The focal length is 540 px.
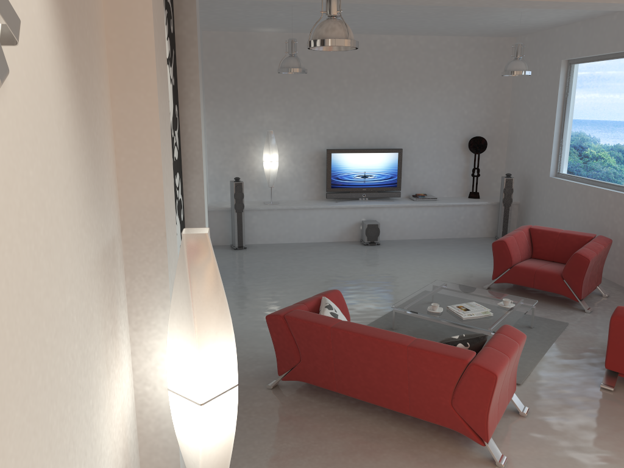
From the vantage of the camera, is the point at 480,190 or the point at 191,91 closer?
the point at 191,91

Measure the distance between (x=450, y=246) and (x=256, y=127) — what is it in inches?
153

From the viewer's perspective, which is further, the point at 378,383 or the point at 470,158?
the point at 470,158

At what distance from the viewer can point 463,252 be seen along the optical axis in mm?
8744

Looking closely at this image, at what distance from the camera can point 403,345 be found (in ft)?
11.9

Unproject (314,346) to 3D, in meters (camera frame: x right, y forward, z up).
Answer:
(0.02, 4.08, -0.85)

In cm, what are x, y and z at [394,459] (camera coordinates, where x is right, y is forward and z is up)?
(55, 360, -151)

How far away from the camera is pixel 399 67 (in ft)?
31.1

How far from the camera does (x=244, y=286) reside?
708cm

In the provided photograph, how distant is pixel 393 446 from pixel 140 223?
240cm

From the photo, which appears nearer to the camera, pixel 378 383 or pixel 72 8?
pixel 72 8

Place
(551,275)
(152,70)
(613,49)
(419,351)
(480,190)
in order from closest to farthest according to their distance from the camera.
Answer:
(152,70) < (419,351) < (551,275) < (613,49) < (480,190)

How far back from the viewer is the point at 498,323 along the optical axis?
5118 mm

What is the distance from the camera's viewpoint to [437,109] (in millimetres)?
9743

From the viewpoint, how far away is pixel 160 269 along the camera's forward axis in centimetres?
254

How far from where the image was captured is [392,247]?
29.8ft

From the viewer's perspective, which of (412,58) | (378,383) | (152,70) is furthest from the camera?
(412,58)

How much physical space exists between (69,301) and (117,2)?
130 centimetres

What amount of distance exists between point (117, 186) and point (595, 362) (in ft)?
14.9

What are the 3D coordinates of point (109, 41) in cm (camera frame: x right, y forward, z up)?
(-85, 229, 82)

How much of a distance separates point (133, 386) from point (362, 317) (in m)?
3.70

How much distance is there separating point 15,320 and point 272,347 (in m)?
4.09

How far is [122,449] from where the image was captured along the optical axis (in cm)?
238
